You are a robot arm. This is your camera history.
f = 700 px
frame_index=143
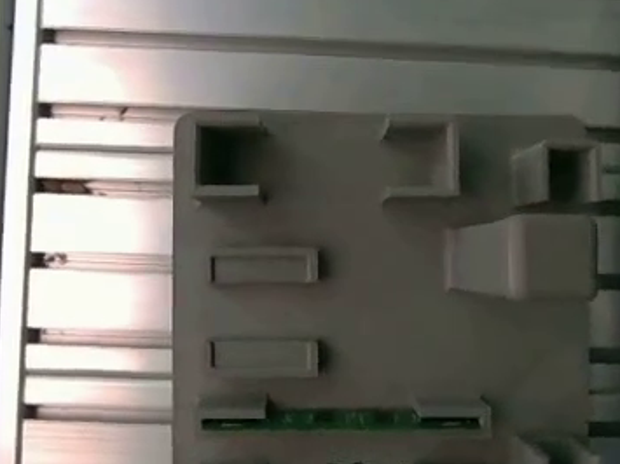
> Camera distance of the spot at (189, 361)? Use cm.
35.6
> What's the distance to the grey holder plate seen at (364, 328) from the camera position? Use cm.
35.8
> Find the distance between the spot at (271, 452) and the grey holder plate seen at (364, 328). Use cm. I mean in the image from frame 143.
7.9
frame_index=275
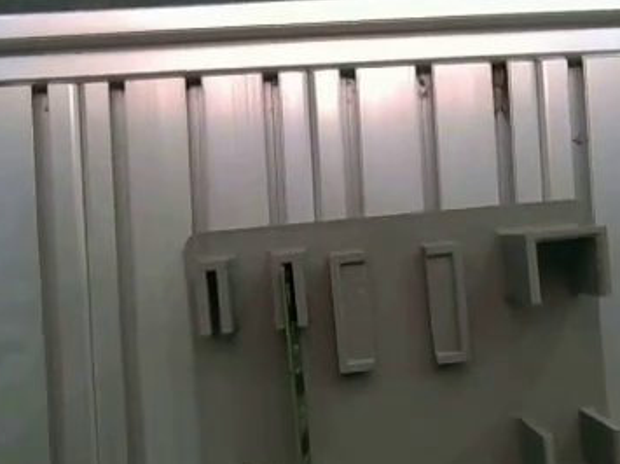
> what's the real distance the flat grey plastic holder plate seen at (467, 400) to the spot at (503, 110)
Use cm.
15.2
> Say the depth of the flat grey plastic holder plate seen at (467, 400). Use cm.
34.8
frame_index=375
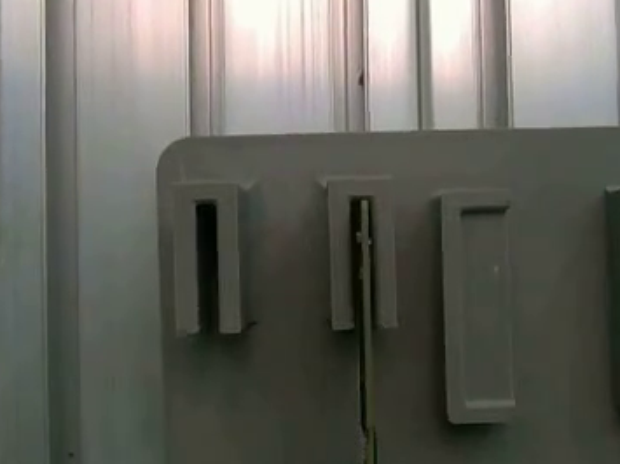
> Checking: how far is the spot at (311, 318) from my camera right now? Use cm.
18.2
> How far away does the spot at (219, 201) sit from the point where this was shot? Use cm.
16.4
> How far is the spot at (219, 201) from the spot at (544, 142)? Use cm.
8.7
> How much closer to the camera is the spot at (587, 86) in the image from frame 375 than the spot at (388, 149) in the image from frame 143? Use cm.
17.0
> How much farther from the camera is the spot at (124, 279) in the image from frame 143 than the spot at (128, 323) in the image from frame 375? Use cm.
17.6
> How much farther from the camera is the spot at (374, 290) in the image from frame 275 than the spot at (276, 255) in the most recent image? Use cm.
16.6
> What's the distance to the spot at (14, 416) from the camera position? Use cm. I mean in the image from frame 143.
36.3
